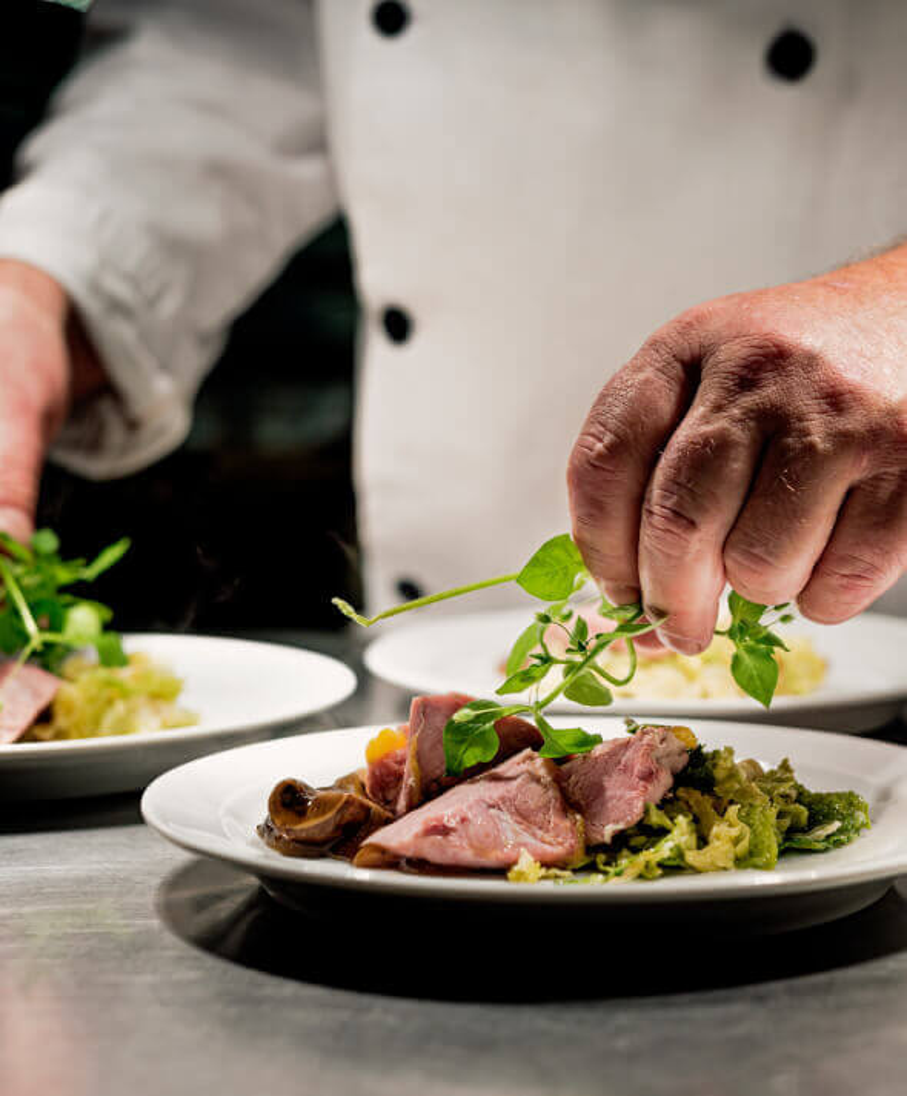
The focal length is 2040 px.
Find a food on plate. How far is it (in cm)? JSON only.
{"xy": [558, 804], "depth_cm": 64.9}
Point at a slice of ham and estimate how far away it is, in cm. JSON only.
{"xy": [483, 823], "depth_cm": 62.6}
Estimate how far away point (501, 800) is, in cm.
64.0
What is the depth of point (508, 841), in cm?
62.4
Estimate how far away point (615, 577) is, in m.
0.669
